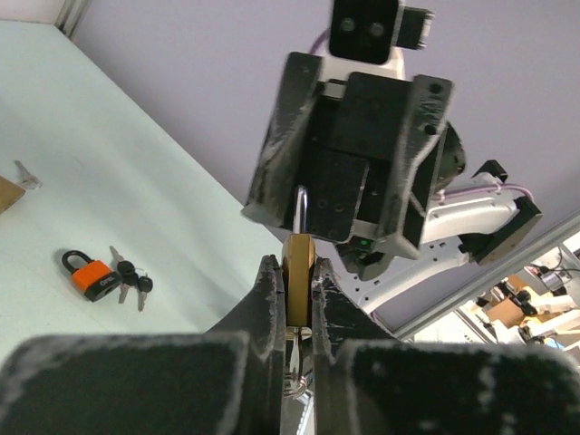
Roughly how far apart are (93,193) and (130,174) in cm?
9.4

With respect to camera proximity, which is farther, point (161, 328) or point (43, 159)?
point (43, 159)

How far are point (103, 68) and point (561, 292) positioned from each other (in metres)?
1.243

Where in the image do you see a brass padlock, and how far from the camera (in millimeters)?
(298, 276), 123 millimeters

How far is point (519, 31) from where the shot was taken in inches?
25.52

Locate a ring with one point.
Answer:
(300, 384)

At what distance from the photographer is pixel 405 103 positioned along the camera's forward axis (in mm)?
212

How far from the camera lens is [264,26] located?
2.497 ft

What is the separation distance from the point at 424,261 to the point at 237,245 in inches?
14.57

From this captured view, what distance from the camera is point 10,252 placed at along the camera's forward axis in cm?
46.6

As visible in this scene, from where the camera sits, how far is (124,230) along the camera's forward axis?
599 mm

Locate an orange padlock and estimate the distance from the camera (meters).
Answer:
(91,275), 0.491 meters

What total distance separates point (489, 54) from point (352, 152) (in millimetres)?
616

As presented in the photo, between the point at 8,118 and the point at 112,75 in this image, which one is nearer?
the point at 8,118

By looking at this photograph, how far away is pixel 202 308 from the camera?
23.61 inches

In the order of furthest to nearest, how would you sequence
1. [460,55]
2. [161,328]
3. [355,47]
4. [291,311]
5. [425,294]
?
1. [425,294]
2. [460,55]
3. [161,328]
4. [355,47]
5. [291,311]

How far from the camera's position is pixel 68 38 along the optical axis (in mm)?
878

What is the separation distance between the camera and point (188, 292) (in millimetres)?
603

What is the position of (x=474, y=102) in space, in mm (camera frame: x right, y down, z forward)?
(343, -213, 706)

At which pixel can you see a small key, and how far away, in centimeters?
[27,174], 54.8 centimeters

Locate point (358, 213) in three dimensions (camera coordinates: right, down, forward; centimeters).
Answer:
(3.8, -0.2, 21.5)
